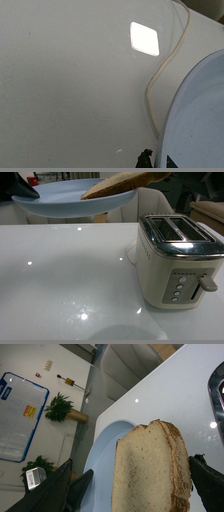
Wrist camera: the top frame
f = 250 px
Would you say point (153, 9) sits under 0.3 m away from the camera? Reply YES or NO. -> NO
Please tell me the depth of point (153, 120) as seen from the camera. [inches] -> About 18.1 in
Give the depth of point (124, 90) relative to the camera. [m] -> About 0.464 m
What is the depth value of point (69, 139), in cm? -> About 36.7 cm
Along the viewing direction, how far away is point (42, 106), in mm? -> About 373 mm
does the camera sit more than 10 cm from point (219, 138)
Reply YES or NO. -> YES
